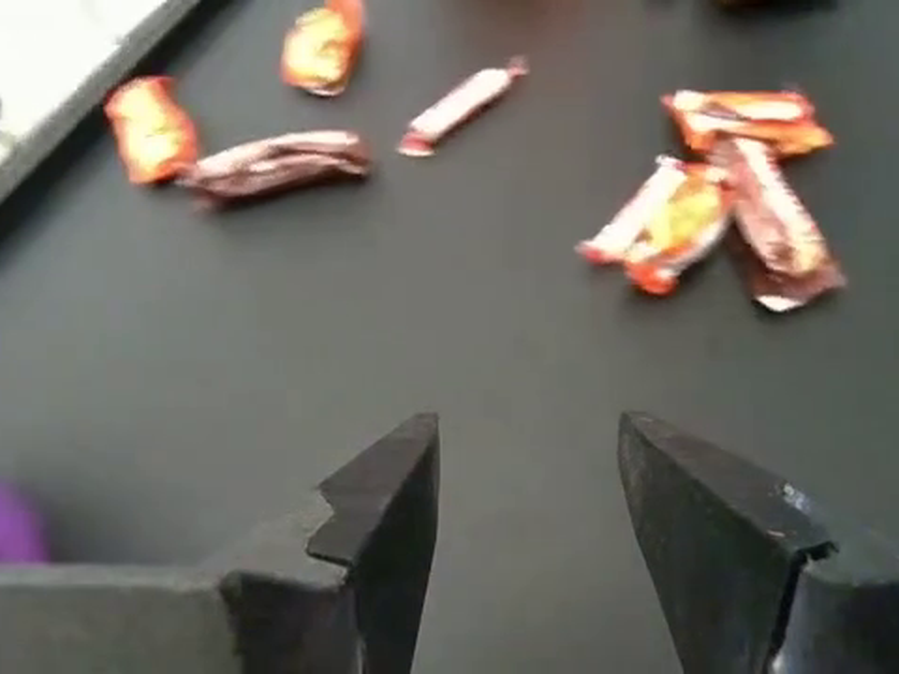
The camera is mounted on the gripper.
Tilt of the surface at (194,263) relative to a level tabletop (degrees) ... 0
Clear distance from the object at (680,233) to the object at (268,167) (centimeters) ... 14.7
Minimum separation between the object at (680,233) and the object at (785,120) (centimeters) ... 1.5
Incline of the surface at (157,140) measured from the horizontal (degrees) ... 17
